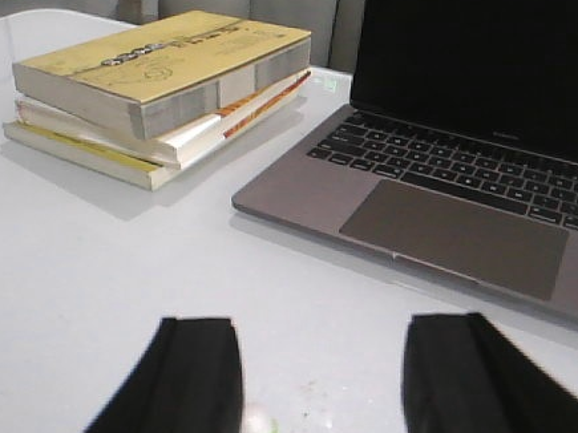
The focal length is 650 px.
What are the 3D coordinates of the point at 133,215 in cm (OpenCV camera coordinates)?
(-10.7, -0.1, 45.4)

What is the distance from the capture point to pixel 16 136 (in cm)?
53.0

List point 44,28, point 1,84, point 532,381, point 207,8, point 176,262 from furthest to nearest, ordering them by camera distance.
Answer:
point 207,8 > point 44,28 > point 1,84 > point 176,262 > point 532,381

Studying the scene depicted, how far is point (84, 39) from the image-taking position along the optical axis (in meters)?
0.764

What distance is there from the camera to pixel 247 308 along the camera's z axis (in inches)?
14.94

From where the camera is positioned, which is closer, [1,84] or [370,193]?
[370,193]

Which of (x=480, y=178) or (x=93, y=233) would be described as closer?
(x=93, y=233)

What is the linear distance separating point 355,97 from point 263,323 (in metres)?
0.301

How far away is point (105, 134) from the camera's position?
490 millimetres

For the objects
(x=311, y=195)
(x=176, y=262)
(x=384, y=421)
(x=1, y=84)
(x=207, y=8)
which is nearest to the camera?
(x=384, y=421)

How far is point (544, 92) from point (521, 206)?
11.9 centimetres

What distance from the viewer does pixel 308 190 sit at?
47.6cm

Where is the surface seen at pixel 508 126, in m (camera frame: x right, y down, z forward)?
(0.187, -0.077, 0.553)

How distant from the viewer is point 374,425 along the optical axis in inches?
12.36

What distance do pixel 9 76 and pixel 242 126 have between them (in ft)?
0.885

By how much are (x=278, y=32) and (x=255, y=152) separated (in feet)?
0.415

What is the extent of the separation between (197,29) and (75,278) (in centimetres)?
29.4

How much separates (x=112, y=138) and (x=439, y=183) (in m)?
0.247

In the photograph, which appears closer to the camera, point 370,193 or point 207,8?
point 370,193

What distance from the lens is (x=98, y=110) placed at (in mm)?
477

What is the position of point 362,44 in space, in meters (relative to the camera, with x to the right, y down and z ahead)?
(0.066, -0.156, 0.585)

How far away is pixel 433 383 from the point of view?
9.6 cm

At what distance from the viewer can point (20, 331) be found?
1.170 ft
